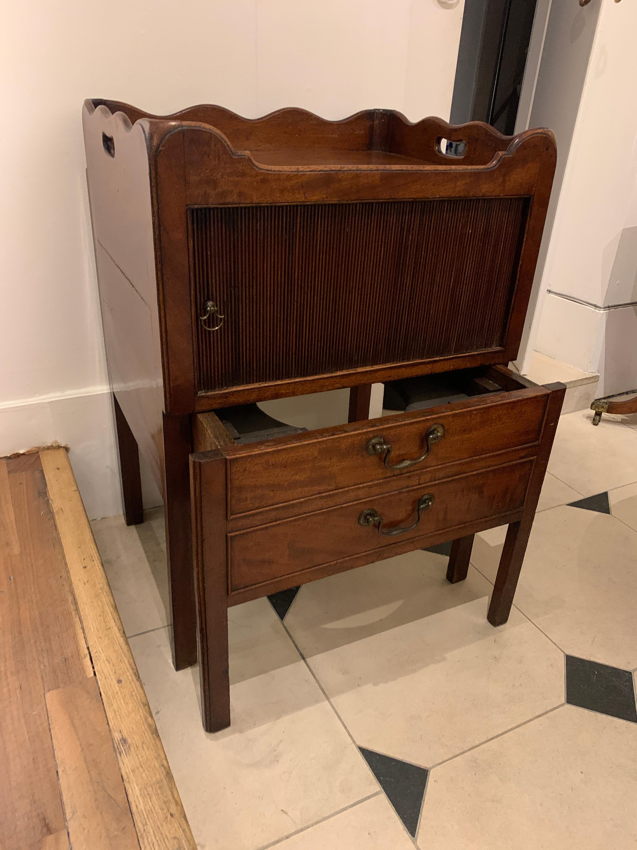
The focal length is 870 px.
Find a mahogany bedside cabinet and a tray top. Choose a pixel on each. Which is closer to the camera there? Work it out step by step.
Mahogany bedside cabinet: pixel (312, 320), depth ≈ 103.5 cm
Tray top: pixel (333, 136), depth ≈ 131.0 cm
Compare the depths: 103.5 < 131.0
Closer to the camera: mahogany bedside cabinet
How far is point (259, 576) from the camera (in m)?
1.027
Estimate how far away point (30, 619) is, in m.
1.033
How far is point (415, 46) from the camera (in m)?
1.362
